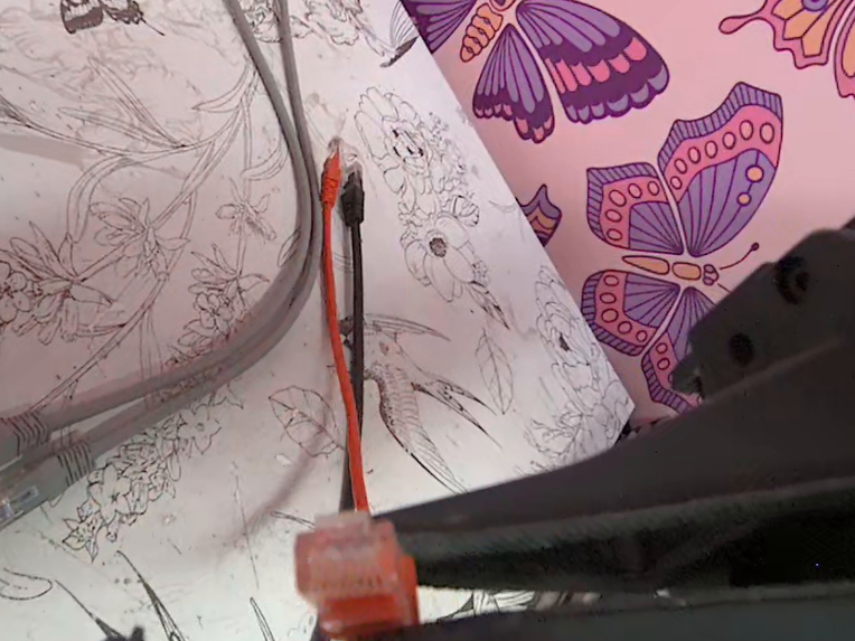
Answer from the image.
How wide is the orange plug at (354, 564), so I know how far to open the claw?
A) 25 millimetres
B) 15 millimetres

B

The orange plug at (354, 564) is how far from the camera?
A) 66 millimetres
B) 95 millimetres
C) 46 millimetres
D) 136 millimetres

B

